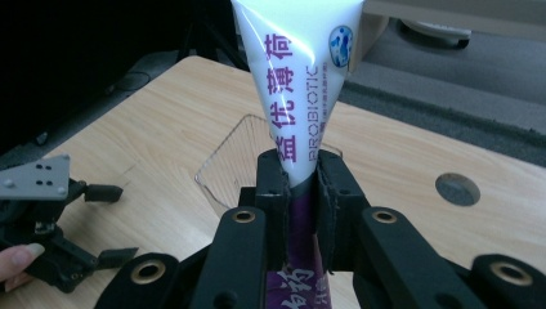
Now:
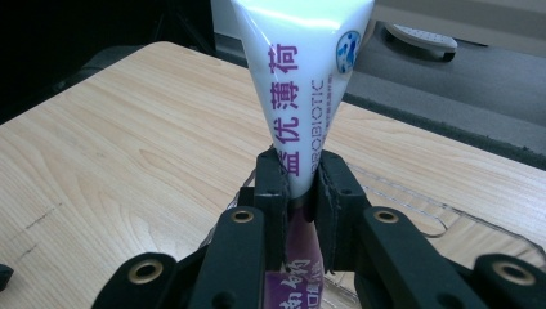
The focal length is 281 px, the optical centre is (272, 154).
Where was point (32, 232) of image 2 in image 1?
[127, 175]
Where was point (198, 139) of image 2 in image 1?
[217, 122]
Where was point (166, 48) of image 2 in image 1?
[196, 61]
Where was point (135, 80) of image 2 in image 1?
[176, 85]
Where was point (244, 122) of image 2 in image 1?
[247, 111]
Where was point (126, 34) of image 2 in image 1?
[163, 41]
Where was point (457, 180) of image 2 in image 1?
[383, 143]
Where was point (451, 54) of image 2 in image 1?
[465, 41]
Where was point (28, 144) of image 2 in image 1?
[116, 129]
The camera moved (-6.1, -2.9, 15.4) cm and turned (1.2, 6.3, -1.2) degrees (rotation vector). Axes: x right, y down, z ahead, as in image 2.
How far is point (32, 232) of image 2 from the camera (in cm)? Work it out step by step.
Same point in image 1: (127, 175)
Lens distortion: small
Without the rotation = (127, 175) rotated by (-1.2, -6.3, 1.2) degrees = (85, 179)
Disparity in x = 85 − 32 = 53 px
Pixels from centre = 85 − 272 = -187 px
Depth = (focal length × move right − pixels from centre × move ahead) ÷ disparity = (281 × (-6.1) − (-187) × 15.4) ÷ 53 = (-1714.1 − (-2879.8)) ÷ 53 = 1165.7 ÷ 53 = 22.0 cm
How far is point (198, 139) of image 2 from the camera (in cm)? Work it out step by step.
Same point in image 1: (217, 122)
Lens distortion: small
Without the rotation = (217, 122) rotated by (-1.2, -6.3, 1.2) degrees = (185, 126)
Disparity in x = 185 − 198 = -13 px
Pixels from centre = 185 − 272 = -87 px
Depth = (focal length × move right − pixels from centre × move ahead) ÷ disparity = (281 × (-6.1) − (-87) × 15.4) ÷ (-13) = (-1714.1 − (-1339.8)) ÷ (-13) = -374.3 ÷ (-13) = 28.8 cm
